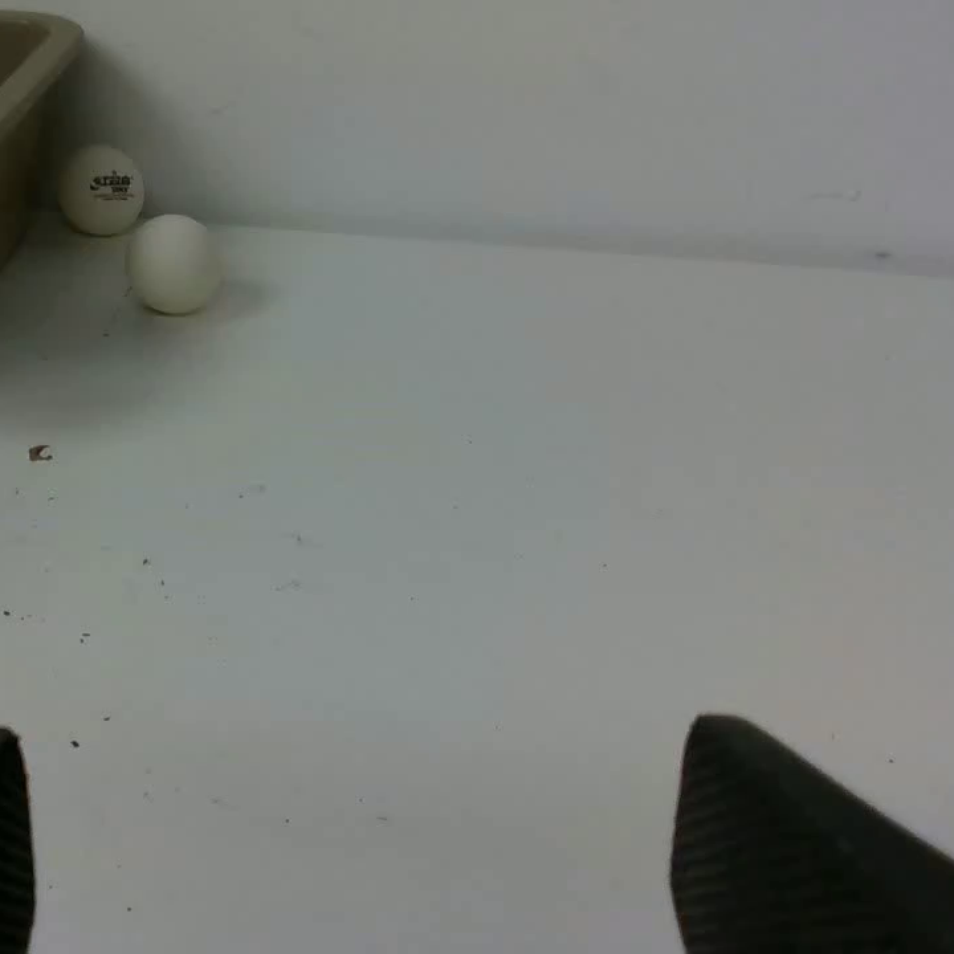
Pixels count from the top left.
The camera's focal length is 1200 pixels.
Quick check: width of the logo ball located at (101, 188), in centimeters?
3.9 cm
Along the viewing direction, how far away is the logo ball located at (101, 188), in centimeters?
55.3 cm
